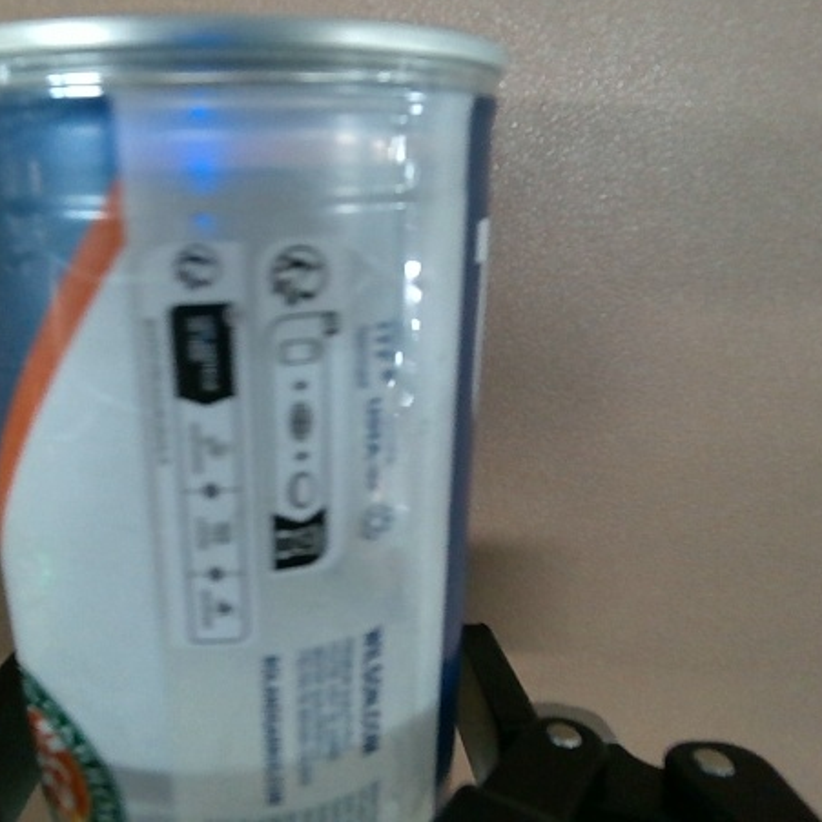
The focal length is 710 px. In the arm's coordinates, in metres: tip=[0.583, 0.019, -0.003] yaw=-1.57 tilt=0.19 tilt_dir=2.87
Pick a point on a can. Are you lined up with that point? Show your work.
Can: at (217, 219)
Spot straight below the gripper: (262, 644)
Offset right in the picture ≈ 0.005 m (measured in the arm's xy plane; from this camera angle, the point appears left of the landing spot)
Offset up in the picture ≈ 0.100 m
Picture right, in the arm's axes = (cos(yaw), sin(yaw)) = (cos(-1.57), sin(-1.57)) = (0.001, -1.000)
Picture up, in the arm's axes = (-sin(yaw), cos(yaw)) = (1.000, 0.001)
Move = offset right × picture right + offset up × picture up = 0.005 × (0.001, -1.000) + 0.100 × (1.000, 0.001) = (0.100, -0.005) m
Goal = tip + move = (0.583, 0.019) + (0.100, -0.005) = (0.683, 0.014) m
Length of the move = √(0.100² + (-0.005)²) = 0.100 m
Lined up (within 0.02 m)? 0.100 ≥ 0.02, so no
